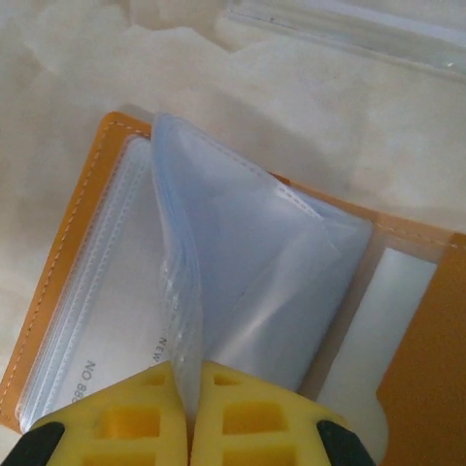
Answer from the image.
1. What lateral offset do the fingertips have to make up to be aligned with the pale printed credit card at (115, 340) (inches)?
0.8 in left
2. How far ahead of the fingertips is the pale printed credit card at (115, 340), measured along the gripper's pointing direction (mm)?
~24 mm
